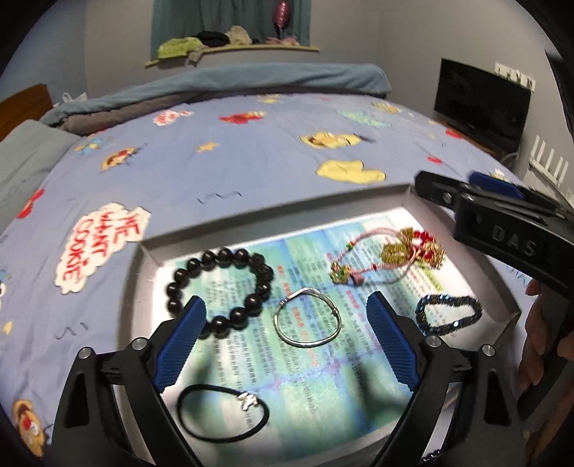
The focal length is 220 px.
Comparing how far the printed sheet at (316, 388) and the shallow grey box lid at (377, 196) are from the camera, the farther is the shallow grey box lid.
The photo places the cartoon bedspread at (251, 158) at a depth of 13.5 inches.
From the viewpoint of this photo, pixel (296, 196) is 10.2 inches away.
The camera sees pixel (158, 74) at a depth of 52.0 inches.
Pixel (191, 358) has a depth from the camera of 5.1 inches.
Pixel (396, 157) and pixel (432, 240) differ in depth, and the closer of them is pixel (432, 240).
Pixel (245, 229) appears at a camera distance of 7.7 inches.
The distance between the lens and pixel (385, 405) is 4.0 inches.
